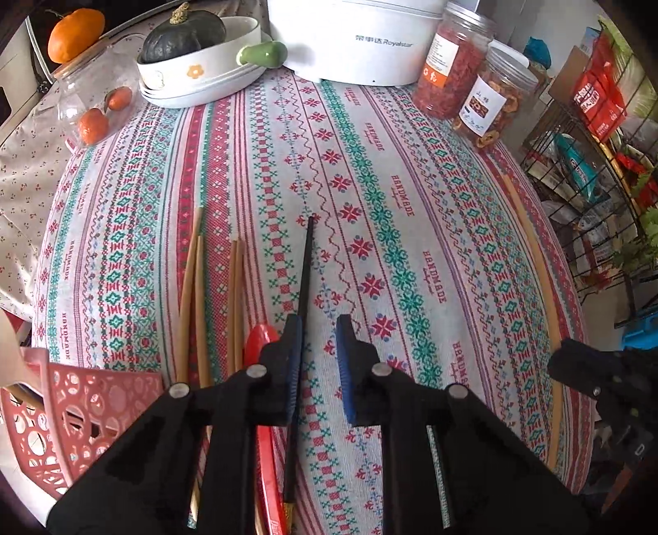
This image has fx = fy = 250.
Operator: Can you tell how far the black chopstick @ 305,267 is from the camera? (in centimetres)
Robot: 16.4
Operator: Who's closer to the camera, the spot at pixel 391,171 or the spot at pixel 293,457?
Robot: spot at pixel 293,457
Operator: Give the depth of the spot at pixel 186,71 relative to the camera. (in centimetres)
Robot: 16.9
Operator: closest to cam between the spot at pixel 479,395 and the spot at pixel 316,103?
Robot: spot at pixel 479,395
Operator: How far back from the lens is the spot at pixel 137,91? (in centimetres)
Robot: 22.8
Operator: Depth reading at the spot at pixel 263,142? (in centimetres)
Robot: 20.5
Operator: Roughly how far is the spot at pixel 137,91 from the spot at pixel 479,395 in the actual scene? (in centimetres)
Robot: 50.8
